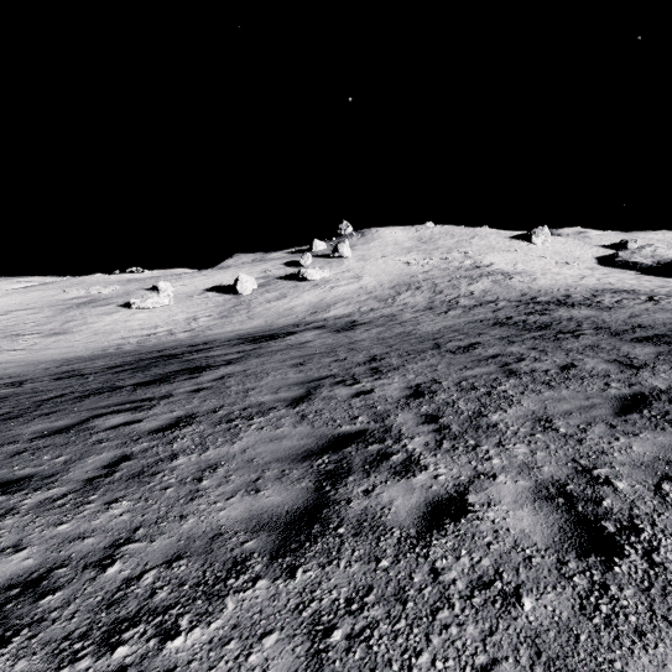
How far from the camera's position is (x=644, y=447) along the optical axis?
3.95m

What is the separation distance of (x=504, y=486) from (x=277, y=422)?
351cm

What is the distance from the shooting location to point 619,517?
288 centimetres

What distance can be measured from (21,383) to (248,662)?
15.7m

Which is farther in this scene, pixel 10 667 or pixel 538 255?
pixel 538 255

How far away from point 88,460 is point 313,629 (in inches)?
171

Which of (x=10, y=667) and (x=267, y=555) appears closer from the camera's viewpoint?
(x=10, y=667)

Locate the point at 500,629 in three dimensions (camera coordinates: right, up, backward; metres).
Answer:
(0.88, -1.56, -2.07)

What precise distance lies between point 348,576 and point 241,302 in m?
37.9

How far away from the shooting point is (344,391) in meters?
7.56

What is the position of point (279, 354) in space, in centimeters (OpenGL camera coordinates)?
(-199, -65, -1407)

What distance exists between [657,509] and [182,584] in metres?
3.52

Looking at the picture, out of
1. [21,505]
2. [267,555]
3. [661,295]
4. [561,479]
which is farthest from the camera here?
[661,295]

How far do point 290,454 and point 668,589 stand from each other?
3542 mm

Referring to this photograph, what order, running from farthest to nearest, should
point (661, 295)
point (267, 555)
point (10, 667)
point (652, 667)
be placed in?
point (661, 295) > point (267, 555) > point (10, 667) > point (652, 667)

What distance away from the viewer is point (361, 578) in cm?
256

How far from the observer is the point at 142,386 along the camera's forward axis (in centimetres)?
1051

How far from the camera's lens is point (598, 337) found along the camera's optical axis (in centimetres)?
1057

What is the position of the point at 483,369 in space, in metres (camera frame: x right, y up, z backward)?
(3.10, -0.70, -8.19)

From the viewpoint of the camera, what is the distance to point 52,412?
8.47 m

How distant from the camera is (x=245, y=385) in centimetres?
920

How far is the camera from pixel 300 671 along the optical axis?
1.97 metres

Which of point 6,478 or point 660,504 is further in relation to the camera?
point 6,478
